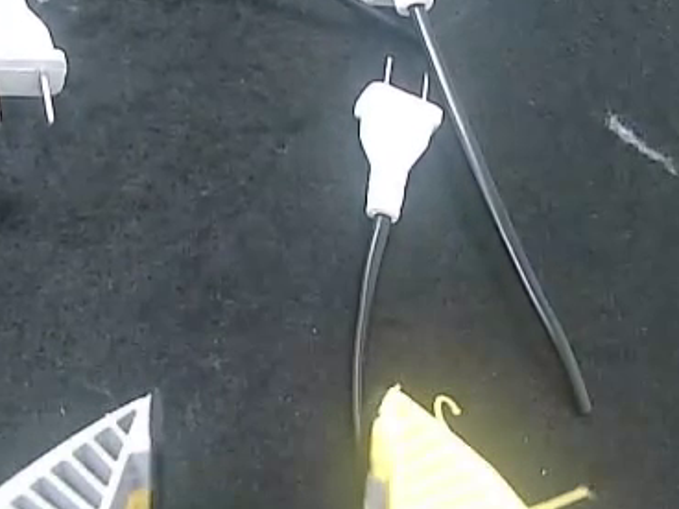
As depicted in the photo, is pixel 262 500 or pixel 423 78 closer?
pixel 262 500

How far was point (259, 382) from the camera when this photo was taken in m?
0.197

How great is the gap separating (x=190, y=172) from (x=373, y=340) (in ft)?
0.209

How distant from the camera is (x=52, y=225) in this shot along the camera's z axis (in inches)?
7.57

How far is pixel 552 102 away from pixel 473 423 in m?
0.118

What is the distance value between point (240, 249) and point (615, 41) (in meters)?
0.172

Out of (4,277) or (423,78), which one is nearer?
(4,277)

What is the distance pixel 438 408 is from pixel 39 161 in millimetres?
116

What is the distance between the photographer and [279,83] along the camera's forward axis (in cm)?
23.9

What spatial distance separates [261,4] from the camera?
24.9 cm

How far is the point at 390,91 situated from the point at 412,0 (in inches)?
1.42

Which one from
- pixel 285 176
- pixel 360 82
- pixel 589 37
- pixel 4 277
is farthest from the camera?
pixel 589 37

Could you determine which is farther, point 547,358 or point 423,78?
point 423,78

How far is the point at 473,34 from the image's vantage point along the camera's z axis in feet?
0.927

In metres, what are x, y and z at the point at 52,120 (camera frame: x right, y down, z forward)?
(-0.070, -0.033, 0.202)

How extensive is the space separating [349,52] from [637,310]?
0.113 metres

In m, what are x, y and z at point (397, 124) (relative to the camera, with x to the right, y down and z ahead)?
(0.016, -0.036, 0.237)

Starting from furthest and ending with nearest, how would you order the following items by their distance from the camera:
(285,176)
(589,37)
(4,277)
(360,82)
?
(589,37) → (360,82) → (285,176) → (4,277)

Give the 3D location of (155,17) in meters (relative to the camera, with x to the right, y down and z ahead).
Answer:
(-0.051, -0.065, 0.232)

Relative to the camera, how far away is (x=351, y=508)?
0.193 metres

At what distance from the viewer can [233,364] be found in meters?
0.196

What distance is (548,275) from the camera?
250 mm

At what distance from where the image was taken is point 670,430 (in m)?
0.242
